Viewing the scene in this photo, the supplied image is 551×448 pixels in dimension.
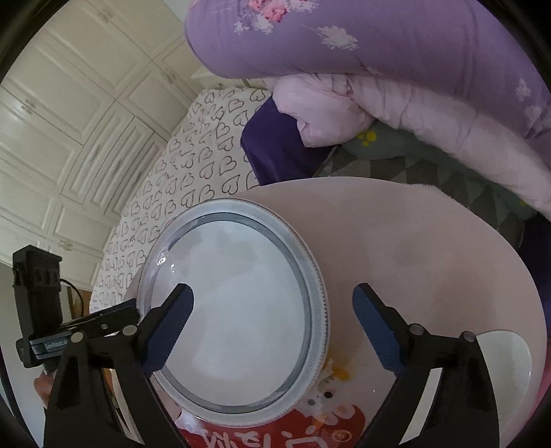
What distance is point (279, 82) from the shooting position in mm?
345

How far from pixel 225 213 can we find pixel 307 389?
14.6cm

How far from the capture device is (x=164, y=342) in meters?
0.070

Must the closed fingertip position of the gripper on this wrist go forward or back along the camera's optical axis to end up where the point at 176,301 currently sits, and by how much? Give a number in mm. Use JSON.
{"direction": "back", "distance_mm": 42}

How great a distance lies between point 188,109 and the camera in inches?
53.12

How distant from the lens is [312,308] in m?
0.121

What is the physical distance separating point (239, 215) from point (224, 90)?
1.086 metres

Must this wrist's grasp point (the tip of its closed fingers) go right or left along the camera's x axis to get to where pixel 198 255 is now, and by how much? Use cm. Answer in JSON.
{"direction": "left", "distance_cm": 6.8}

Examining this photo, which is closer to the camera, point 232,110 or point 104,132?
point 232,110

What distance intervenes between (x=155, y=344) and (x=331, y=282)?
121 millimetres

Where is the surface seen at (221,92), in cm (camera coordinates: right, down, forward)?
(-26.7, -72.1, 95.9)

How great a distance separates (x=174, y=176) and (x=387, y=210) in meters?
0.996

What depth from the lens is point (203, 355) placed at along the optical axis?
0.536ft

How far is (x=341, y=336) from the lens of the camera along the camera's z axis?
0.130 m

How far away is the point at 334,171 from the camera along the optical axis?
51.5 cm

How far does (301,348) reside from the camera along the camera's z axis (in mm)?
126

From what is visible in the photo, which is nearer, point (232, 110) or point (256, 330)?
point (256, 330)

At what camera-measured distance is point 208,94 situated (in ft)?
3.348

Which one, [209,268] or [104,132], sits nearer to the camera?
[209,268]

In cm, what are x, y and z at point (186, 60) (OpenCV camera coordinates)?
(-61.7, -120.5, 109.7)

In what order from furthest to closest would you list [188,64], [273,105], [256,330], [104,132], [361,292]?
1. [188,64]
2. [104,132]
3. [273,105]
4. [256,330]
5. [361,292]

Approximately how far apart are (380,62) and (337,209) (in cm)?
19.7

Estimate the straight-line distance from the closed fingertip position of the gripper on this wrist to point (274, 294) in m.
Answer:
0.028

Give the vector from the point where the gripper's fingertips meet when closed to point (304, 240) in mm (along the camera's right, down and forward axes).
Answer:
(25, -25, 37)

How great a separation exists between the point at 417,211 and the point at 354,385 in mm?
138

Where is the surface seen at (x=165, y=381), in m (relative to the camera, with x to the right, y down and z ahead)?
(-0.100, 0.147, 0.141)

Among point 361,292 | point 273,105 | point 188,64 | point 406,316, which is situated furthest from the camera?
point 188,64
